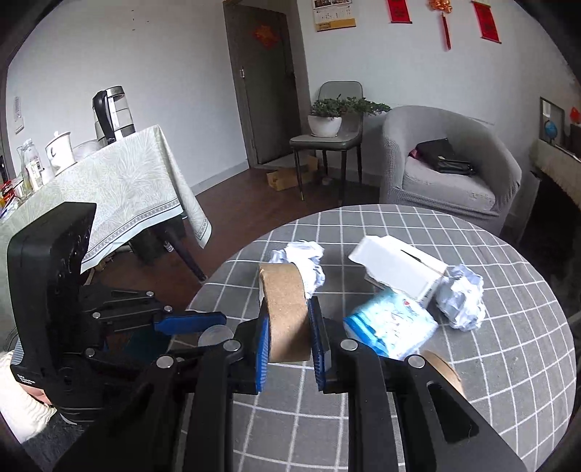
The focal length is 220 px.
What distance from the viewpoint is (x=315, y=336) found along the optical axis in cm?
8.9

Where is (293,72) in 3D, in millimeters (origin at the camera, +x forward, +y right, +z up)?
(2210, 53, 2180)

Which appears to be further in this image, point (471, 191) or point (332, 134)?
point (332, 134)

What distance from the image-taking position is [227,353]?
7.3cm

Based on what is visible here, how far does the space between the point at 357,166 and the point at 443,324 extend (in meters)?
1.563

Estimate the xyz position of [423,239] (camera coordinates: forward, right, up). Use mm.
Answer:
(268, 185, 8)

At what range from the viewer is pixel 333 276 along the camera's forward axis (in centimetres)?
23.9

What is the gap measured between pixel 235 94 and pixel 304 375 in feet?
8.080

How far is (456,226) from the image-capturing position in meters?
0.281

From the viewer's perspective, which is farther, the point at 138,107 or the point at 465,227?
the point at 138,107

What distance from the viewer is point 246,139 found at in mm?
2226

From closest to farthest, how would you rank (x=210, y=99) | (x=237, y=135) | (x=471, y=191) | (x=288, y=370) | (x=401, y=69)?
(x=288, y=370) < (x=471, y=191) < (x=401, y=69) < (x=210, y=99) < (x=237, y=135)

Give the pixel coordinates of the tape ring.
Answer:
(285, 309)

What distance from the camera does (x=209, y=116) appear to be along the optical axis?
178.4 cm

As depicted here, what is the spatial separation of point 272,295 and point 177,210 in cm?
61.2

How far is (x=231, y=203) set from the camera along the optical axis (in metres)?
1.689

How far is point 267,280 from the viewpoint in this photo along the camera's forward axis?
0.386ft

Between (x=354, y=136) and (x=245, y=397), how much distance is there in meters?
1.425
